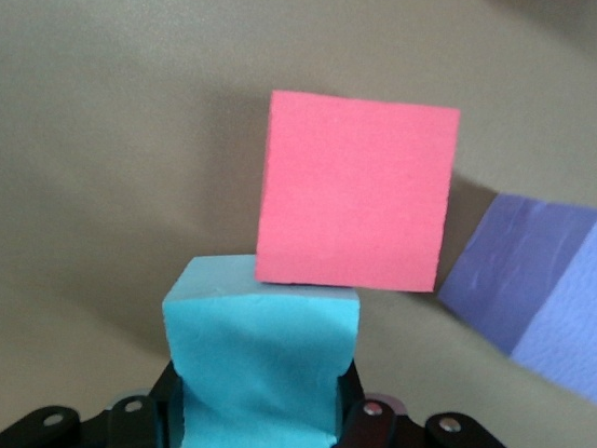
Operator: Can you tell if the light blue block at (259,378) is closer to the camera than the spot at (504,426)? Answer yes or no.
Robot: Yes
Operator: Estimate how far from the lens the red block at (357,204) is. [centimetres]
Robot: Estimated at 13.1 centimetres.
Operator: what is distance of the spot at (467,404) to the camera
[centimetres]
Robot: Roughly 21.6 centimetres from the viewpoint.
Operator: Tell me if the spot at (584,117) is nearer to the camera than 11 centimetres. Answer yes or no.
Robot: No
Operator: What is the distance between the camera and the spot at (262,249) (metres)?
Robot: I'd estimate 0.131 metres.
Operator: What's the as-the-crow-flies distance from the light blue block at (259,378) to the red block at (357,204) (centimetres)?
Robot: Around 6.3 centimetres.
